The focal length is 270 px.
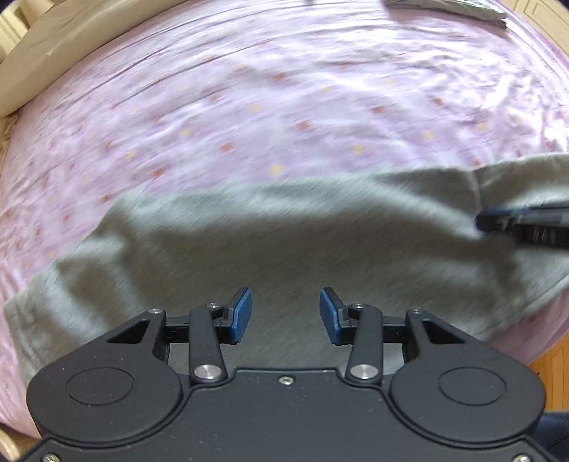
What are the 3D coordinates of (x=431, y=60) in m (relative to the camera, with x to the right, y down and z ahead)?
(0.201, -0.240, 0.272)

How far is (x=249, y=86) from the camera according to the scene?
288 millimetres

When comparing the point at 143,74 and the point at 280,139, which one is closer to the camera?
the point at 280,139

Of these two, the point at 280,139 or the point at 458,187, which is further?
the point at 280,139

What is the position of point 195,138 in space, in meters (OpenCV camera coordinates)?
(-0.103, -0.107, 0.274)

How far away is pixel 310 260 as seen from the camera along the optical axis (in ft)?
0.685

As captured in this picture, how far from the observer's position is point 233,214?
8.45 inches

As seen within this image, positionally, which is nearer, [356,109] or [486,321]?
[486,321]

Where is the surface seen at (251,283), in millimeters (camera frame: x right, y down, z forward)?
(-29, 41, 211)

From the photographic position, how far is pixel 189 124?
28.2cm

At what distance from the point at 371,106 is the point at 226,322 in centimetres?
26.3

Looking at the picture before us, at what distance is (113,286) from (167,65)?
339 mm

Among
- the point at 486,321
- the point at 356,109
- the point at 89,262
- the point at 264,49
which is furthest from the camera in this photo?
the point at 264,49

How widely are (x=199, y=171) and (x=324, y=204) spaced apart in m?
0.136

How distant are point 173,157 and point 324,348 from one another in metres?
0.247

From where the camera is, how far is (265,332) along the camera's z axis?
20.7 cm

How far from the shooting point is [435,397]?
4.6cm

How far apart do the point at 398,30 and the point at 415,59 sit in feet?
0.282

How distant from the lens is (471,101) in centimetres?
24.4

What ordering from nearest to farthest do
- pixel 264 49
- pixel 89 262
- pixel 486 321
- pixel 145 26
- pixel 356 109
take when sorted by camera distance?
pixel 486 321 → pixel 89 262 → pixel 356 109 → pixel 264 49 → pixel 145 26

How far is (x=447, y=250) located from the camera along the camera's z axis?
198mm

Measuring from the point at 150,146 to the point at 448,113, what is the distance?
0.357m

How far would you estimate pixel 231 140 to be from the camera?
266 mm
